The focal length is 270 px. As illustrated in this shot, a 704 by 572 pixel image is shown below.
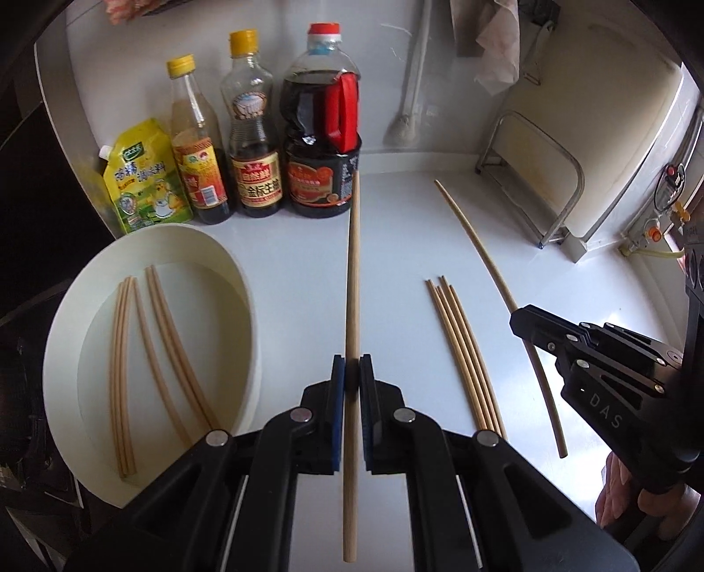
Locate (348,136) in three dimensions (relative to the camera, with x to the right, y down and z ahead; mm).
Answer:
(-3, -178, 265)

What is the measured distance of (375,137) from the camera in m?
0.387

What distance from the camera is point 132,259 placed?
0.251 m

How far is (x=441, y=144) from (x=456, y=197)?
4.26 inches

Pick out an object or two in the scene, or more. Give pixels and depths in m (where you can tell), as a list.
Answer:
- wooden chopstick (352, 286)
- white oval bowl (240, 281)
- yellow pouch (145, 176): 0.279 m
- metal rack (540, 185): 0.342 m

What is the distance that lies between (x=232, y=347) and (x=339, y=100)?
0.912 feet

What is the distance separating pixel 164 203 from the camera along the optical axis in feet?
1.018

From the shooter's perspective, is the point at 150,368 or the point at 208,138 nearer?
the point at 150,368

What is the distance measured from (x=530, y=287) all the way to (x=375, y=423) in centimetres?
36.7

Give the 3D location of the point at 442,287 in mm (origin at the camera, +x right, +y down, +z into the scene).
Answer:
(112, -9, 320)

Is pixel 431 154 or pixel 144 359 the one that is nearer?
pixel 144 359

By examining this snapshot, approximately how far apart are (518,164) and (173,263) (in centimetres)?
56.1

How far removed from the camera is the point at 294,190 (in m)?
0.335

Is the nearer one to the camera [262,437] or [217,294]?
[262,437]

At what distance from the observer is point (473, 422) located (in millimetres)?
236

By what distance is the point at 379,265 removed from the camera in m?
0.330

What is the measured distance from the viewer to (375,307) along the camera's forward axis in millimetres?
299

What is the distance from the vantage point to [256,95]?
0.213m
